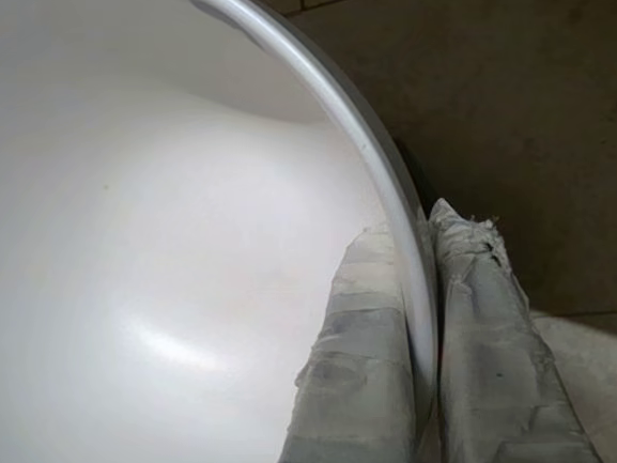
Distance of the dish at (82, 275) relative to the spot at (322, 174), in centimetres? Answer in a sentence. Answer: They're about 6 cm apart.
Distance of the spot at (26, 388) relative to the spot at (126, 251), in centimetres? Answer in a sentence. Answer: They're about 4 cm apart.
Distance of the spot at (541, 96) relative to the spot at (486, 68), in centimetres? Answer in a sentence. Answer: They're about 6 cm apart.
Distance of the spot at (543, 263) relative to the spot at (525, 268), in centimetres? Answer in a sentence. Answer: They're about 2 cm apart.
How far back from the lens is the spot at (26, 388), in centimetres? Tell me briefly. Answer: About 15 cm.
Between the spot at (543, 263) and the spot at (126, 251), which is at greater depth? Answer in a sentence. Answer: The spot at (543, 263) sits farther back.
